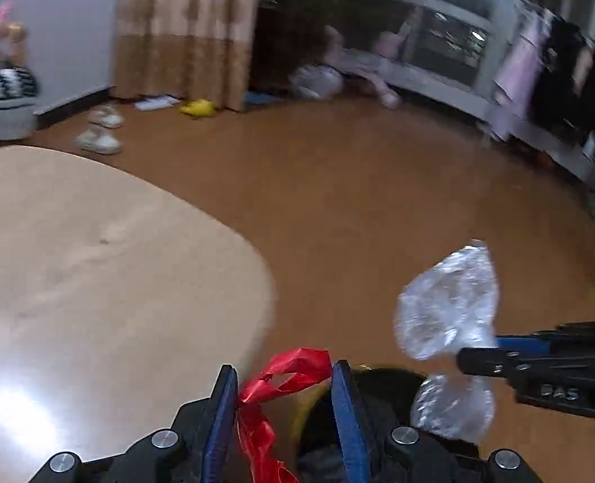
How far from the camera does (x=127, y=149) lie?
129.6cm

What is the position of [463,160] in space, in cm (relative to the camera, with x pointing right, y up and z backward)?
(98.4, 50.4, -186.4)

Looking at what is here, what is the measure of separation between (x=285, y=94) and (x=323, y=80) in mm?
277

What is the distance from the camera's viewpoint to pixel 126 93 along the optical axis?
177.7 cm

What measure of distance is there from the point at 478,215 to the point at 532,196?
796mm

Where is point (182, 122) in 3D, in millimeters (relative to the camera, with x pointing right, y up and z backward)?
(-559, 608, -1586)

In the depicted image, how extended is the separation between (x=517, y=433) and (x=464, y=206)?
1.003m

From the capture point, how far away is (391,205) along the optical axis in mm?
1241

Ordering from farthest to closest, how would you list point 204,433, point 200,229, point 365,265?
point 365,265 > point 200,229 > point 204,433

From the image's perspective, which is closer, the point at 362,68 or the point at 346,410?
the point at 346,410

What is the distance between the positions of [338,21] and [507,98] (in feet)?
4.235

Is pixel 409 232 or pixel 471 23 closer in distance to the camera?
pixel 409 232

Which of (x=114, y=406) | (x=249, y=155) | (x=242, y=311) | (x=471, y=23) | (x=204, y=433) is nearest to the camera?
(x=204, y=433)

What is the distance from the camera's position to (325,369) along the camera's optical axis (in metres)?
0.112

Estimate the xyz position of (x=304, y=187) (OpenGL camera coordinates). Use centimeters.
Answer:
(2.7, 19.4, -122.5)

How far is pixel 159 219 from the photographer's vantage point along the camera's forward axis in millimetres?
261

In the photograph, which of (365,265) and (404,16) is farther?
(404,16)

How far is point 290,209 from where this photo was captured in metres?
1.099

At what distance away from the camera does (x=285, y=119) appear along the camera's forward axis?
5.843 feet

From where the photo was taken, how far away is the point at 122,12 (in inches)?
59.11

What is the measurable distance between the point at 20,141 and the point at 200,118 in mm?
991

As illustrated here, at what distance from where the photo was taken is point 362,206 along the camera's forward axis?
119.1 cm

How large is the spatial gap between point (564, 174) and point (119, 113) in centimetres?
338.0
